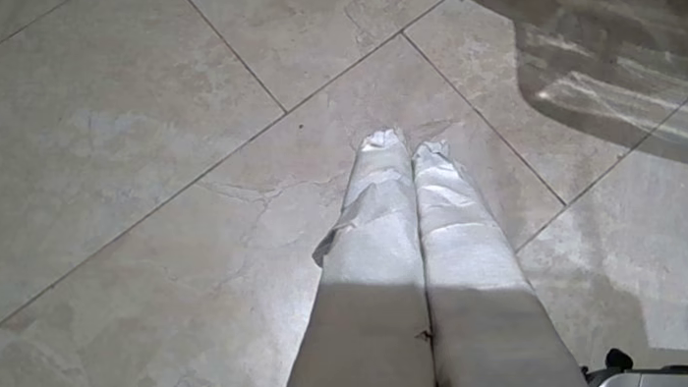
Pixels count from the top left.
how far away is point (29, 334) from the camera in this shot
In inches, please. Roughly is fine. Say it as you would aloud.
Thirty-three inches.
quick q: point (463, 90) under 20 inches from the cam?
No.
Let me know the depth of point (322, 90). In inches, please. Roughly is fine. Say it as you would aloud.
Thirty-six inches.
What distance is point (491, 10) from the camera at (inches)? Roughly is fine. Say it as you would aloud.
Thirty-eight inches.
